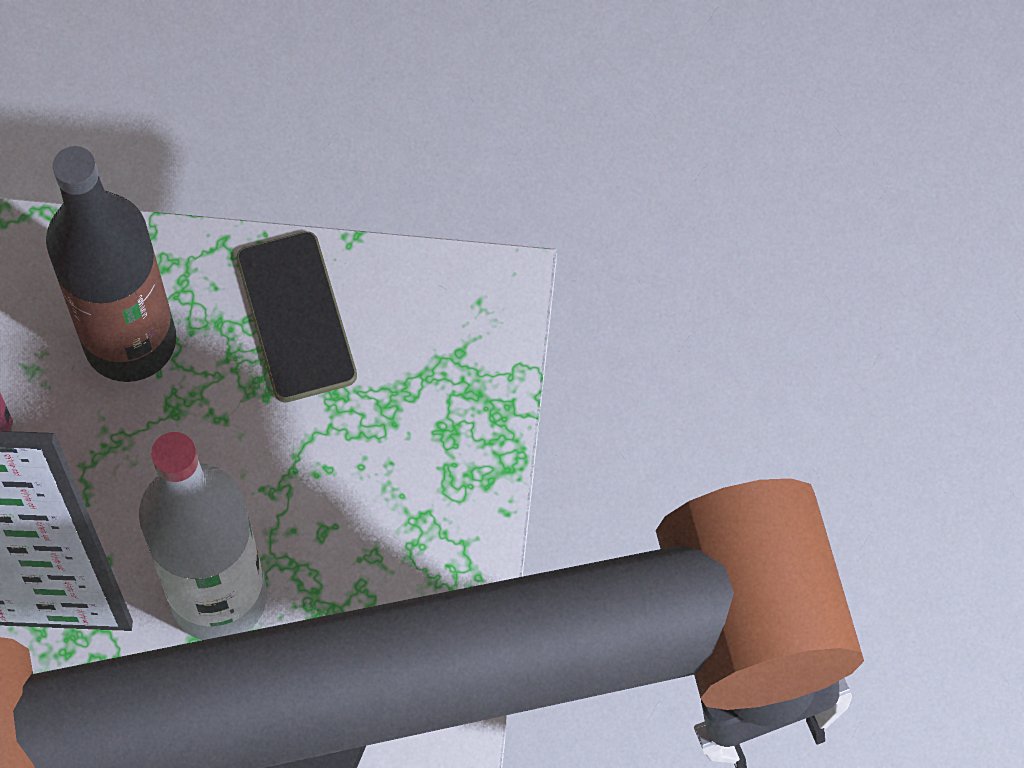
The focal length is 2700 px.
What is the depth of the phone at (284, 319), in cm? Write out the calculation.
Real size ≈ 6.7 cm
Opposite edges: (256, 327), (336, 305)
Size in the image = sqrt((336 - 256)^2 + (327 - 305)^2) = 83 px
Distance from the camera = focal length * real size / size in the image = 2700 * 6.7 / 83 = 218.0 cm
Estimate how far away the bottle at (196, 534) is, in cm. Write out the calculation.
Real size ≈ 7.4 cm
Opposite edges: (148, 547), (249, 520)
Size in the image = sqrt((249 - 148)^2 + (547 - 520)^2) = 105 px
Distance from the camera = focal length * real size / size in the image = 2700 * 7.4 / 105 = 190.3 cm
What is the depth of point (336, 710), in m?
1.50
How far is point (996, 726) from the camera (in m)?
2.72
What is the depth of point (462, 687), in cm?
152.5
